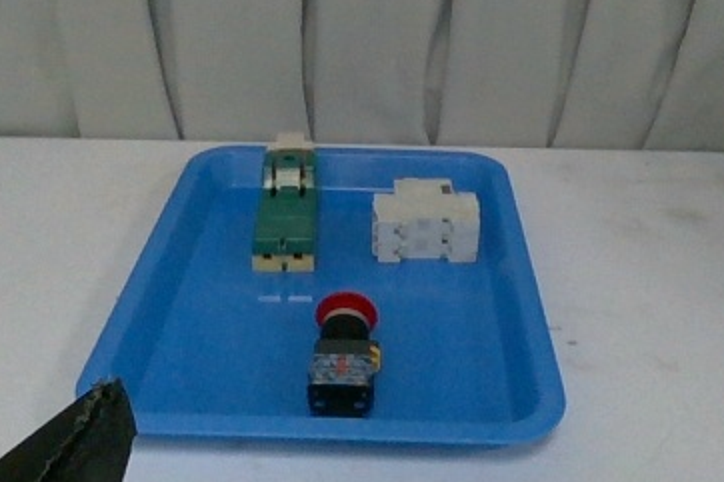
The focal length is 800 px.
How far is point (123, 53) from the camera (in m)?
0.68
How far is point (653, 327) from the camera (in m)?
0.53
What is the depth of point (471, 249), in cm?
59.1
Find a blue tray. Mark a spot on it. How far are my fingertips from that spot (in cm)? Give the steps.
Where the fingertips would meet: pixel (439, 392), depth ~ 10.2 cm
Blue tray: pixel (207, 337), depth ~ 51.6 cm
Forward = object depth - fingertip depth = 51.6 - 10.2 = 41.4 cm
Right of the fingertips ~ -11.4 cm
Down from the fingertips ~ 5.2 cm
Distance = sqrt(forward**2 + right**2 + down**2) = sqrt(41.4**2 + (-11.4)**2 + 5.2**2) = 43.3 cm
